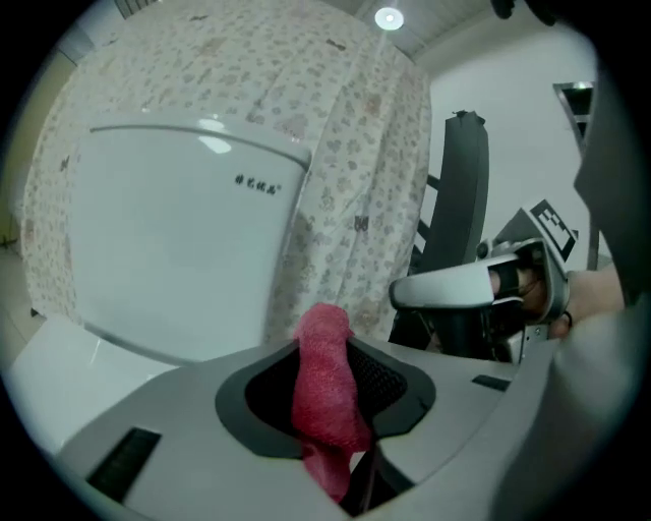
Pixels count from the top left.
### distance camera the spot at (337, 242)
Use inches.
approximately 17.6in

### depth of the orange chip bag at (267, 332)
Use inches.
not in view

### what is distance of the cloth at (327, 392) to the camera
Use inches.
approximately 2.6in

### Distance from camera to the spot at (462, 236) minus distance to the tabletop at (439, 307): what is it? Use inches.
not in this picture

